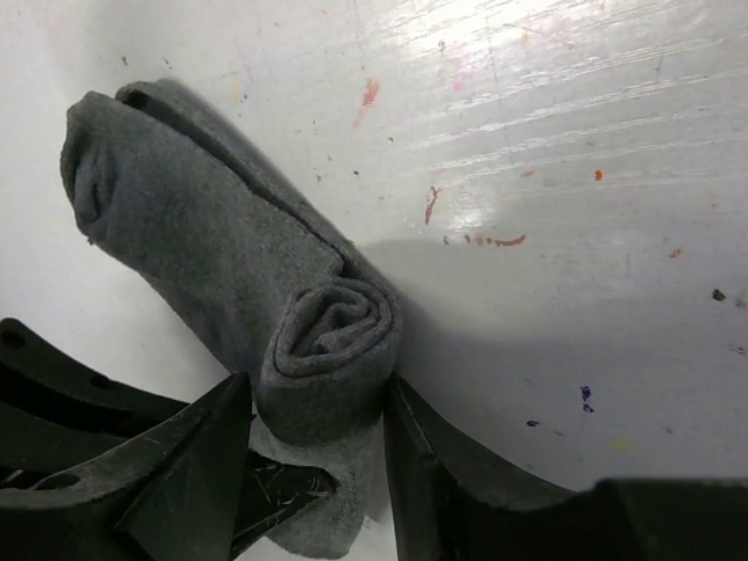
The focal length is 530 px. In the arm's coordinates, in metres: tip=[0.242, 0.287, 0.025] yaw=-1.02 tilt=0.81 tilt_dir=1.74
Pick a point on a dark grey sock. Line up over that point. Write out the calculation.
Dark grey sock: pixel (331, 340)
Spot straight below the gripper: (315, 388)
Offset right in the picture ≈ 0.007 m
Offset up in the picture ≈ 0.021 m
Picture right, in the arm's axes = (cos(yaw), sin(yaw)) = (cos(-1.02), sin(-1.02)) = (0.523, -0.852)
Picture up, in the arm's axes = (-sin(yaw), cos(yaw)) = (0.852, 0.523)
Move = offset right * picture right + offset up * picture up = 0.007 * (0.523, -0.852) + 0.021 * (0.852, 0.523) = (0.022, 0.005) m
Target = tip + move = (0.242, 0.287) + (0.022, 0.005) = (0.264, 0.292) m
Distance to move = sqrt(0.022^2 + 0.005^2) = 0.023 m
Already lined up (within 0.02 m)? 0.023 >= 0.02, so no
